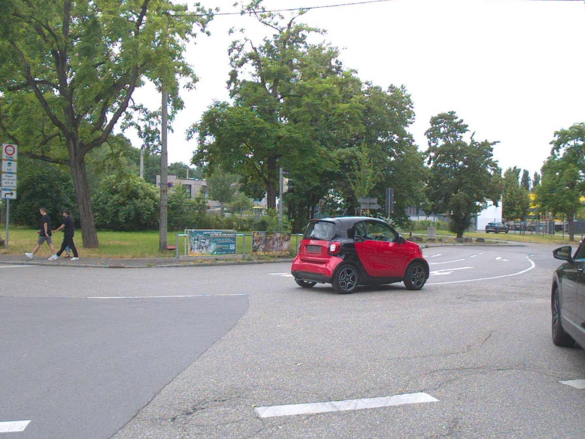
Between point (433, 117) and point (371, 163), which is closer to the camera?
point (371, 163)

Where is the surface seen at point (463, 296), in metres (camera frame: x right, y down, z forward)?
(3.40, 1.47, 12.47)

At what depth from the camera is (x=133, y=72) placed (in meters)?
26.0

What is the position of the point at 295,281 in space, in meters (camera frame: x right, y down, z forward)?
(0.07, 1.25, 13.31)

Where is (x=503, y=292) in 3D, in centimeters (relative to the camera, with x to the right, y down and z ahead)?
(451, 149, 1332)

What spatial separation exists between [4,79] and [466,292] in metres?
19.1

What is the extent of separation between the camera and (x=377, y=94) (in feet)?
163

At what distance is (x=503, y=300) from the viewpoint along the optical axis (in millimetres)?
12118

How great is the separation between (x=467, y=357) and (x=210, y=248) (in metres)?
17.1

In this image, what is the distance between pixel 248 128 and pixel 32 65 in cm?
945

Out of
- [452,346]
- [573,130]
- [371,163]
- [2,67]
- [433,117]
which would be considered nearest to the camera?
[452,346]

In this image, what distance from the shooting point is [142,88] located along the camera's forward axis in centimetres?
2791

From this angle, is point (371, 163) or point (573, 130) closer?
point (371, 163)

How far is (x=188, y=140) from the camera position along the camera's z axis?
29.0 m

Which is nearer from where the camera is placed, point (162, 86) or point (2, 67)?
point (2, 67)

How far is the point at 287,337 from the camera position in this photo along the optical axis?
25.9 feet

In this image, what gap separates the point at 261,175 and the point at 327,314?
22569 millimetres

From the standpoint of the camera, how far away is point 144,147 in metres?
29.0

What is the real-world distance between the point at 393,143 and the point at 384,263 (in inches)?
1497

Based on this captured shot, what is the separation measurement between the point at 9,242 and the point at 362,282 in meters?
20.4

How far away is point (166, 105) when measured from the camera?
2490cm

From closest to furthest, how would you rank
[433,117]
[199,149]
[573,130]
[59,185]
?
[199,149] < [59,185] < [433,117] < [573,130]

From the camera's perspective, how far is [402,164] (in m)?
48.5
